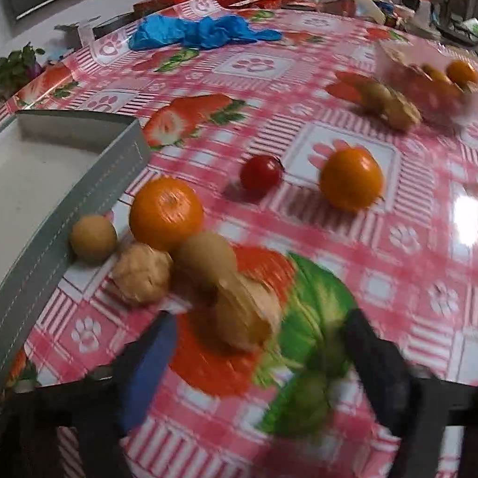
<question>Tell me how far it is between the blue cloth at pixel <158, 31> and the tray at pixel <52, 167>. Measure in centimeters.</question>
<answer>29.8 cm</answer>
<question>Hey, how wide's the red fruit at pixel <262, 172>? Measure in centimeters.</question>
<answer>2.5 cm</answer>
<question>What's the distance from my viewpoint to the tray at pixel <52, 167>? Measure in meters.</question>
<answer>0.190 m</answer>
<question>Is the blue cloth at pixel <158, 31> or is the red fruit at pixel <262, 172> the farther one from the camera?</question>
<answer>The blue cloth</answer>
